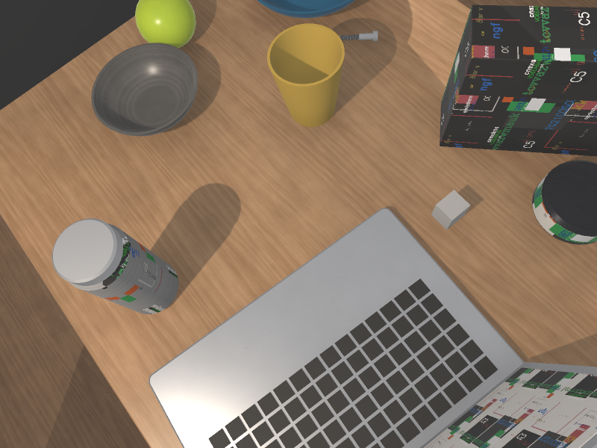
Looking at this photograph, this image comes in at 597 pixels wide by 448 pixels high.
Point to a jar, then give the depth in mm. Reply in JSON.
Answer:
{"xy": [113, 266], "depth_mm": 374}

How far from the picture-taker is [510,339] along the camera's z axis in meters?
0.453

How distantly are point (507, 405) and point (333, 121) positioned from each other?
359mm

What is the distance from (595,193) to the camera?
46.1 cm

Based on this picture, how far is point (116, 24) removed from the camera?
0.902m

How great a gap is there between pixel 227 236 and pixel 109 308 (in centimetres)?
15.3

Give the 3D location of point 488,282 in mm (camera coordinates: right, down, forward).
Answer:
(199, 61, 475)

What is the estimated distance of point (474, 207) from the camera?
1.657 feet

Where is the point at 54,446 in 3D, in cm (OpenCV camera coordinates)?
(-66.6, 60.7, 124.2)

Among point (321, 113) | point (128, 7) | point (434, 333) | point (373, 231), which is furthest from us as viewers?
point (128, 7)

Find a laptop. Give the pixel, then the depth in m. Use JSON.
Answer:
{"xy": [370, 364], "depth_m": 0.447}

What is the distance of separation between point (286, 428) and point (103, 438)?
1.031m

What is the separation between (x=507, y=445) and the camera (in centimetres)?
30.8

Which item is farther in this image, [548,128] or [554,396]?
[548,128]

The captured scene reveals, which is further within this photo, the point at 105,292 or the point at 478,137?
the point at 478,137

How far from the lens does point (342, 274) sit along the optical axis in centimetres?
48.2

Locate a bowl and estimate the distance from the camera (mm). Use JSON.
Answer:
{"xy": [145, 89], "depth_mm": 605}

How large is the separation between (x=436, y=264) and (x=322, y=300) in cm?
12.6

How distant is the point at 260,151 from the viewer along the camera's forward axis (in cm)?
55.9

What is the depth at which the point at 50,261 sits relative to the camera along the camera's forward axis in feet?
1.756

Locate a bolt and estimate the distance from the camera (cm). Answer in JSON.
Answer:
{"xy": [361, 36], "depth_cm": 59.3}
